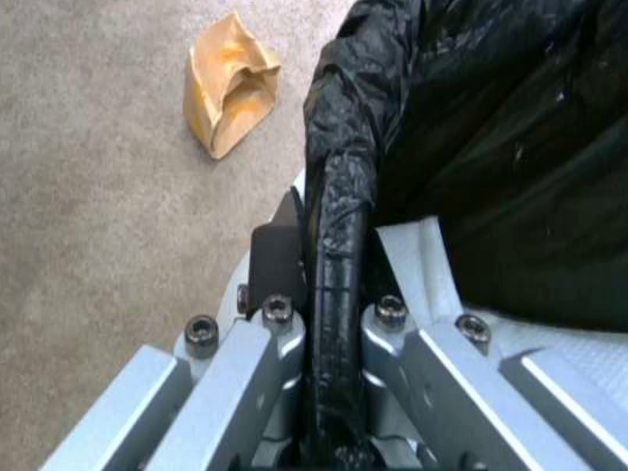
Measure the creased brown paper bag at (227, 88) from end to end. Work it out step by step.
Physical span ≈ 14.3 cm
Opposite edges: (190, 48), (258, 122)
Span in the image = √((258 - 190)² + (122 - 48)²) = 100 px
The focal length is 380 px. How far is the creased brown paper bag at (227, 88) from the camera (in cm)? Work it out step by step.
Depth = focal length · physical span / span in the image = 380 · 14.3 / 100 = 54.3 cm
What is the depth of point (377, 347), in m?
0.093
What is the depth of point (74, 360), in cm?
40.1
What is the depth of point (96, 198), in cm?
48.1
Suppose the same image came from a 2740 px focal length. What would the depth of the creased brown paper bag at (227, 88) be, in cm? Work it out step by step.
Depth = focal length · physical span / span in the image = 2740 · 14.3 / 100 = 391.8 cm
